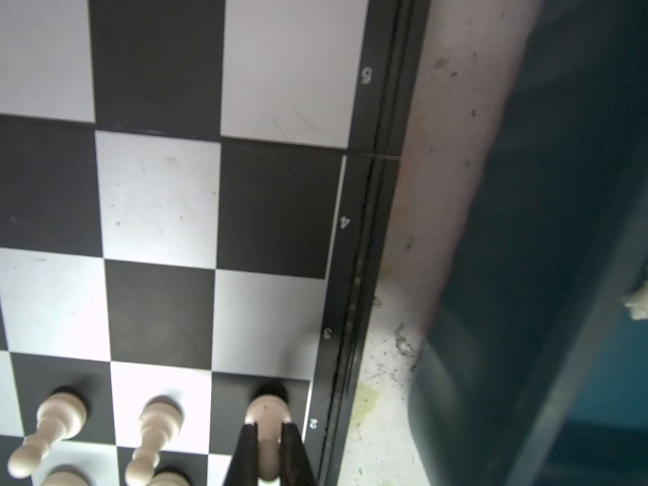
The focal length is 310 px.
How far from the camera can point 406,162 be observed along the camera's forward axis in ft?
0.385

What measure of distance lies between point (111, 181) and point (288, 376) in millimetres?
83

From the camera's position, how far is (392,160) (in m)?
0.095

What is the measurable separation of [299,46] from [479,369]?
0.092 m

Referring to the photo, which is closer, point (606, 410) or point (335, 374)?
point (335, 374)

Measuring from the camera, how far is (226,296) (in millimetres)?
98

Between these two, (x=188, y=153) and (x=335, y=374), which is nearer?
(x=188, y=153)

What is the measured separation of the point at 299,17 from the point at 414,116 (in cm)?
4.9

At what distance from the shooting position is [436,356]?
112 mm

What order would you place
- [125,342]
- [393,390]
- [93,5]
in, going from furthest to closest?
[393,390] > [125,342] > [93,5]

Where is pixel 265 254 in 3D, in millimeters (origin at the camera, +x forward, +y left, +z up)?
(97, 19, -4)

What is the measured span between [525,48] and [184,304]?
0.132 m

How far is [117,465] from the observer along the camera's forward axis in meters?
0.107

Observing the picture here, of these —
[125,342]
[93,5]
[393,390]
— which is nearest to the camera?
[93,5]

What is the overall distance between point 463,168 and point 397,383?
83mm

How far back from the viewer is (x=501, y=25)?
11.2 centimetres

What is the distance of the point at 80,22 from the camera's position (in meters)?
0.075

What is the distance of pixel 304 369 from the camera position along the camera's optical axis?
0.355ft

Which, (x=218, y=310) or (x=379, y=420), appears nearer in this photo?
(x=218, y=310)

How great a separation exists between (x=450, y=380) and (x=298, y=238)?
0.061 meters

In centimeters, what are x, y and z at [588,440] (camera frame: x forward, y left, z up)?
(15.6, -11.3, -8.2)

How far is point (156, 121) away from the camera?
0.084 m

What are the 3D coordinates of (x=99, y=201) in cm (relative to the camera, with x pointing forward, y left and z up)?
(8.5, 6.8, 1.2)
